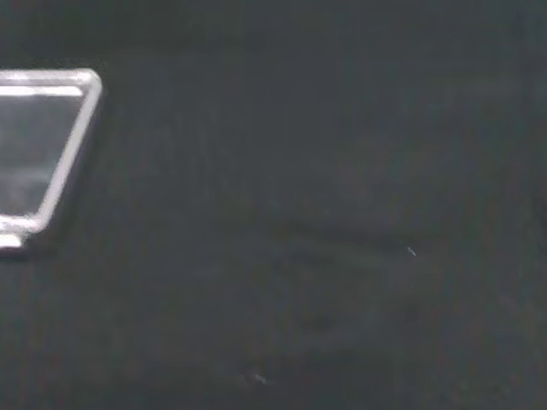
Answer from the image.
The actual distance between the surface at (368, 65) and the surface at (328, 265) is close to 117 millimetres.
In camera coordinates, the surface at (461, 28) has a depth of 401 millimetres.
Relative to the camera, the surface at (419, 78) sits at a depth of 380 millimetres.
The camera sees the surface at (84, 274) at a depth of 325 millimetres.
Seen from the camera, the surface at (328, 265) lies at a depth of 313 millimetres.
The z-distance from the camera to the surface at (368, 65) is 390 millimetres.
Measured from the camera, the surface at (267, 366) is 287 millimetres away.
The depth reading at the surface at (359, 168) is 344 millimetres.
